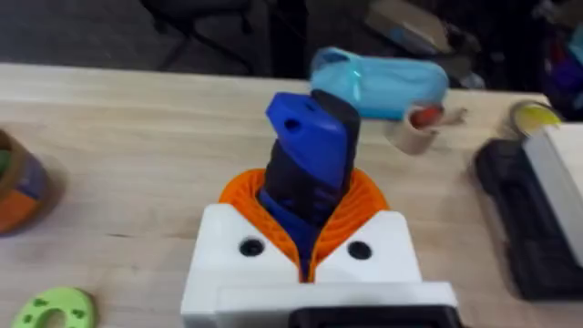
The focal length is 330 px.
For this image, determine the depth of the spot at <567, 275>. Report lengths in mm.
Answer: The spot at <567, 275> lies at roughly 426 mm from the camera.
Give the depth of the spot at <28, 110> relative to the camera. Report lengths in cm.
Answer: The depth of the spot at <28, 110> is 58.9 cm.
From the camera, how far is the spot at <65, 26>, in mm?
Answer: The spot at <65, 26> sits 2043 mm from the camera.
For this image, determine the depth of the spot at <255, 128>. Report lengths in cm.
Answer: Measured from the camera, the spot at <255, 128> is 59.1 cm away.
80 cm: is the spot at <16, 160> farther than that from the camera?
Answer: No.
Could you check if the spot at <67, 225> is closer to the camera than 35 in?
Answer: Yes.
